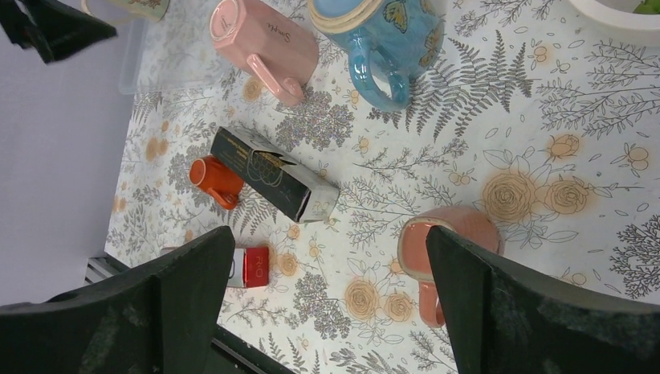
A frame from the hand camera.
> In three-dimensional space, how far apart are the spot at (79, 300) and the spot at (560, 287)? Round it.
Roughly 11 cm.
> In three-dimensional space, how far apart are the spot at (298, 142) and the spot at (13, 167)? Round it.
Roughly 58 cm.
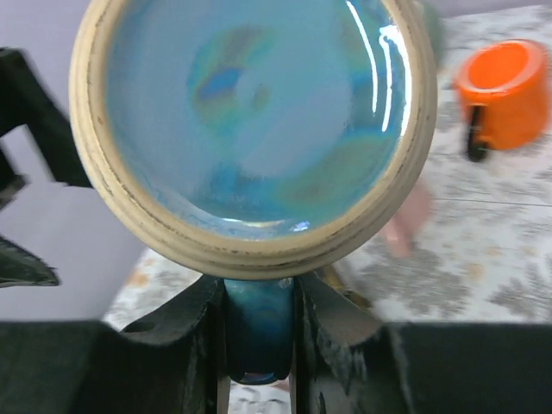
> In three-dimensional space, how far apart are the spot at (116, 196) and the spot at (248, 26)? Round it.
Roughly 5 cm.
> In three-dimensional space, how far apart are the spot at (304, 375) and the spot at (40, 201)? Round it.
Roughly 70 cm.
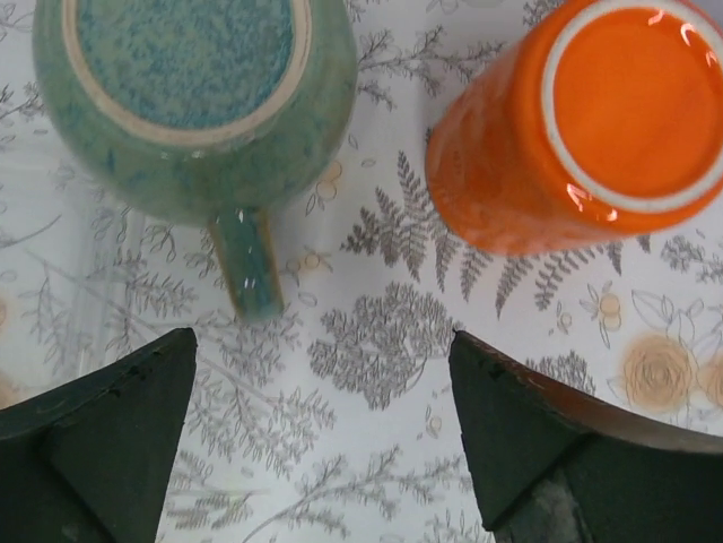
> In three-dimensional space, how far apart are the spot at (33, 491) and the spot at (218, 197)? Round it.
Roughly 10 cm.
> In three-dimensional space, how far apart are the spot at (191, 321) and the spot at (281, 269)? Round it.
Roughly 5 cm.
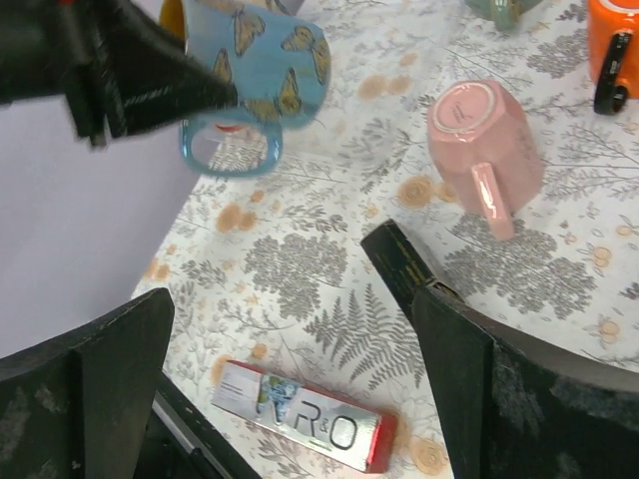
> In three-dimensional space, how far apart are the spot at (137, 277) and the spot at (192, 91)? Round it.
Roughly 54 cm.
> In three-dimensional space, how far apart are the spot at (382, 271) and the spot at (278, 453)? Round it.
Roughly 21 cm.
